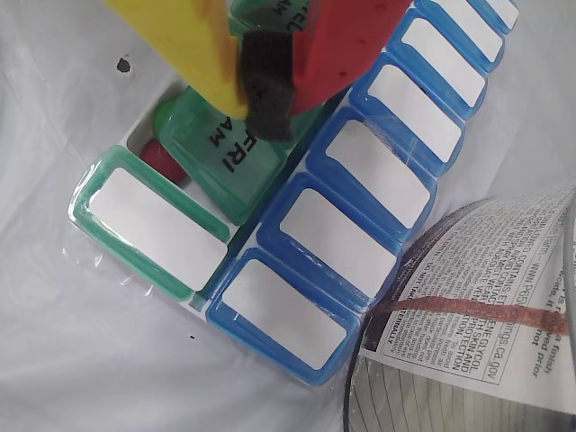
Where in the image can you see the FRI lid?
(236, 155)

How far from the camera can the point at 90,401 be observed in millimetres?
142

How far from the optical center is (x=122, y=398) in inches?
5.73
